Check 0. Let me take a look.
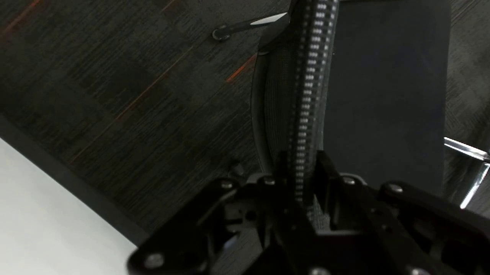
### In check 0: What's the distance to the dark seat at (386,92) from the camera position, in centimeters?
The camera's distance to the dark seat at (386,92) comes out to 64 centimeters.

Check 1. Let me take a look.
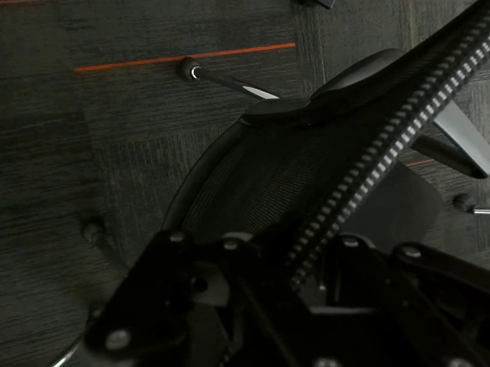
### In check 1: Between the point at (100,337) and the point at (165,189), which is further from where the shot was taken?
Of the two, the point at (165,189) and the point at (100,337), the farther is the point at (165,189).

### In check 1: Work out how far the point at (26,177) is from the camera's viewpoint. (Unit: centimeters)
In camera coordinates, the point at (26,177) has a depth of 95 centimeters.

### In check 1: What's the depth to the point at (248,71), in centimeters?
The photo places the point at (248,71) at a depth of 108 centimeters.

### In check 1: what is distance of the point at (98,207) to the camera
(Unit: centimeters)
The distance between the lens and the point at (98,207) is 101 centimeters.

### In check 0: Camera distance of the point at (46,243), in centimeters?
As far as I can tell, the point at (46,243) is 78 centimeters from the camera.

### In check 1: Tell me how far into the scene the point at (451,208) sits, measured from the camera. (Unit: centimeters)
The range from the camera to the point at (451,208) is 138 centimeters.

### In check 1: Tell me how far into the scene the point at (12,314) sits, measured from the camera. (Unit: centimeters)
The point at (12,314) sits 98 centimeters from the camera.

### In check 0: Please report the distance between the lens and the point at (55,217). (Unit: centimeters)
The point at (55,217) appears at a camera distance of 88 centimeters.

